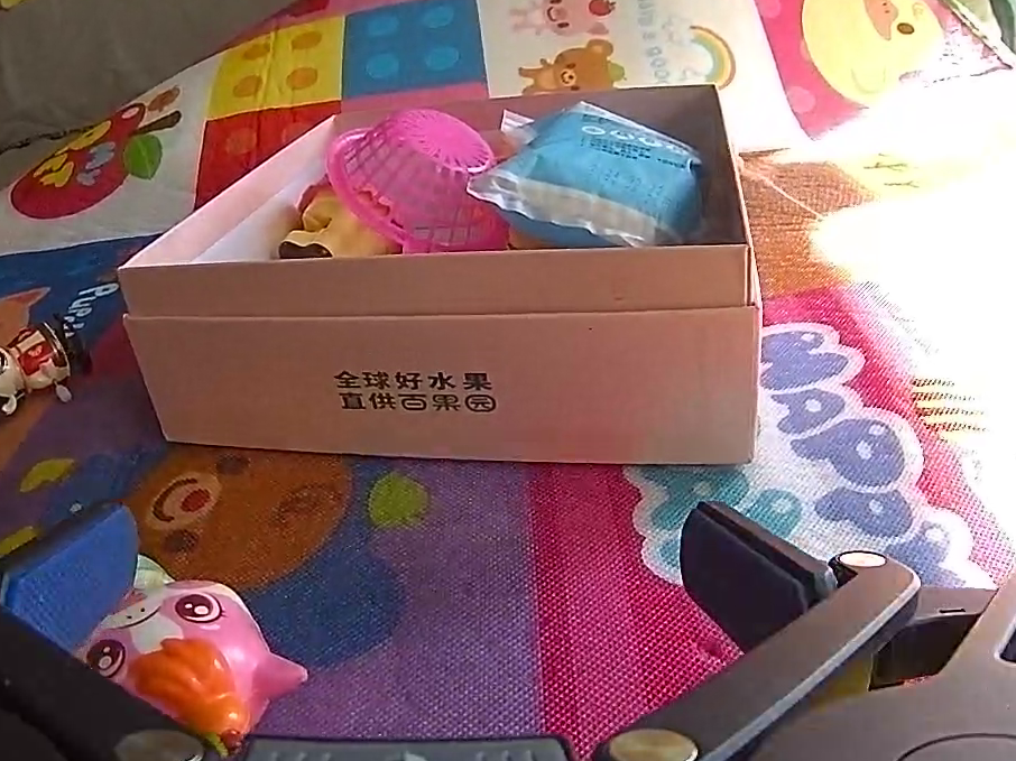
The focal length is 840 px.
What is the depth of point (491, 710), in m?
0.171
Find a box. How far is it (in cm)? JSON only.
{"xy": [617, 354], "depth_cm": 22.3}
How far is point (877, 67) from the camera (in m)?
0.507
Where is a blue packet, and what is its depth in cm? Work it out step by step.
Pixel: (592, 177)
Edges: (516, 153), (698, 226)
Apparent span = √((698 - 516)² + (226 - 153)²) = 196 px
Actual span ≈ 6.9 cm
Distance = focal length × actual span / apparent span = 840 × 6.9 / 196 = 29.6 cm
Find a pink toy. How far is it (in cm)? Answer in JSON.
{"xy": [398, 173], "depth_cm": 33.3}
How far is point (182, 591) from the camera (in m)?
0.175
